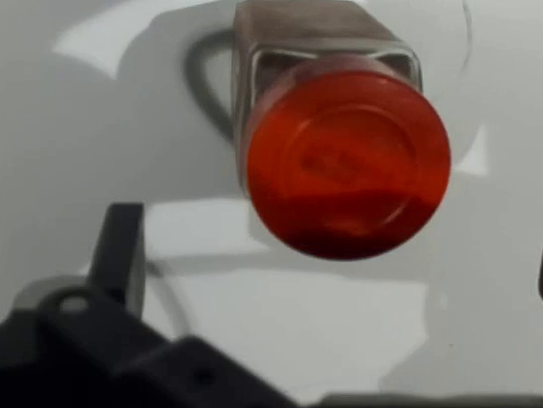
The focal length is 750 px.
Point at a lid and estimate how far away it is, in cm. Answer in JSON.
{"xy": [349, 150], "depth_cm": 15.6}
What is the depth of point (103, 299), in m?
0.117
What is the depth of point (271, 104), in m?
0.158
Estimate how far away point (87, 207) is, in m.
0.280
